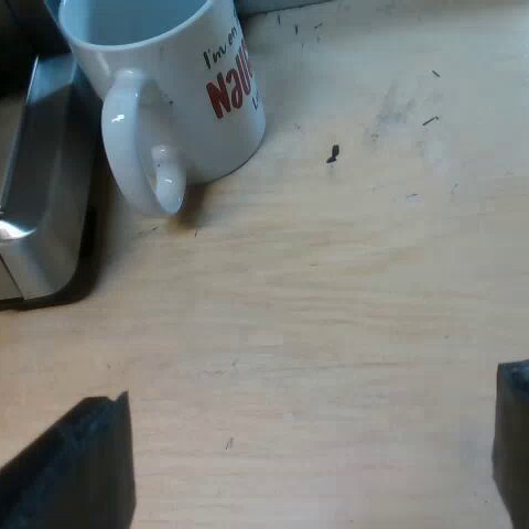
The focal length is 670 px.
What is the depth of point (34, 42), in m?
0.36
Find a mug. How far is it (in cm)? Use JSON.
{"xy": [166, 63], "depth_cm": 30.5}
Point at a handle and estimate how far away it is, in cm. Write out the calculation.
Position in the image: (152, 184)
Edge pixels: (114, 79), (164, 213)
Size in pixels = sqrt((164 - 114)^2 + (213 - 79)^2) = 143 px
Actual size ≈ 6.6 cm
Distance from the camera = focal length * actual size / size in pixels = 670 * 6.6 / 143 = 30.9 cm
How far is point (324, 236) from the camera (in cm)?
33.7
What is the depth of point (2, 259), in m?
0.31
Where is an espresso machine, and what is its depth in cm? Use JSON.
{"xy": [14, 107], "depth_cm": 34.5}
